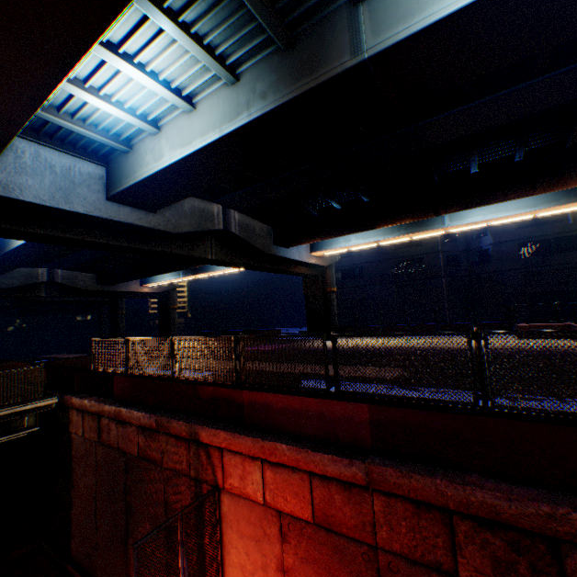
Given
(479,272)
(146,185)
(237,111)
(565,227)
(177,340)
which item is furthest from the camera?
(479,272)

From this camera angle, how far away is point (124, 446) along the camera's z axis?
938 cm

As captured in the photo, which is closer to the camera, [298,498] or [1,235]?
[298,498]

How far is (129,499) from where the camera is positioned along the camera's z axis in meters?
9.22

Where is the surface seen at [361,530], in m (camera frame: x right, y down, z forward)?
(1.29, 4.23, 5.17)

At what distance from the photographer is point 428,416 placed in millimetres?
4828

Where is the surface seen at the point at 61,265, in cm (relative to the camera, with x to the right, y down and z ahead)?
(-2533, -263, 3268)

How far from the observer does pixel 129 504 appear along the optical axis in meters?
9.21

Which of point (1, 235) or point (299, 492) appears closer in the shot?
point (299, 492)

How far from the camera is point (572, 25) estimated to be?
18.1ft

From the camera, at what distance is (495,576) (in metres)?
4.12

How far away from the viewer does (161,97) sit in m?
8.53

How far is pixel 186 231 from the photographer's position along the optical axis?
14676 millimetres

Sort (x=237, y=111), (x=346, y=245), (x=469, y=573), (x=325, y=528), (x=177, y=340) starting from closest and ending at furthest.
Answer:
(x=469, y=573) < (x=325, y=528) < (x=237, y=111) < (x=177, y=340) < (x=346, y=245)

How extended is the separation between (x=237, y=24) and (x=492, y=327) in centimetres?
2460

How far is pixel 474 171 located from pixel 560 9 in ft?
33.1

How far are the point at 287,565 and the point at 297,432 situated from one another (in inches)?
104

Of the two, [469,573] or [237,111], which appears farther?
[237,111]

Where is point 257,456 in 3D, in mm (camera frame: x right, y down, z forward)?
(-666, 3674, 6460)

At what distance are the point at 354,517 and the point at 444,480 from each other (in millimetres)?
1894

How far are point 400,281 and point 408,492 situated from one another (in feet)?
112

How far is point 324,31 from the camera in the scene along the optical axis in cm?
648

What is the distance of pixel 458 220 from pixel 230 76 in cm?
1740
